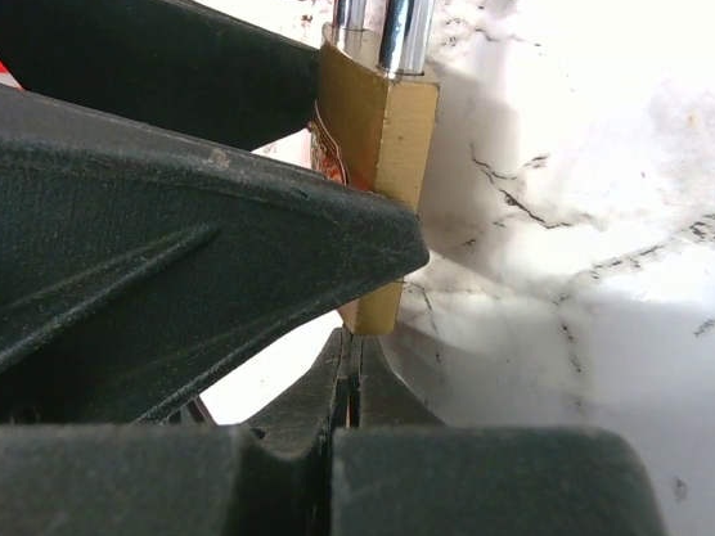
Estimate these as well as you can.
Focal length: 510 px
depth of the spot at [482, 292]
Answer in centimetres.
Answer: approximately 12 cm
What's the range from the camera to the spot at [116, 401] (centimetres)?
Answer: approximately 9 cm
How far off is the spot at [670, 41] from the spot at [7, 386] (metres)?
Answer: approximately 0.12 m
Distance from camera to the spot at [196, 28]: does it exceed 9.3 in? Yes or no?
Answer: no
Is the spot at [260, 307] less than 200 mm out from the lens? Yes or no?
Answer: yes
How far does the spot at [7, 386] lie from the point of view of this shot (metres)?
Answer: approximately 0.08 m
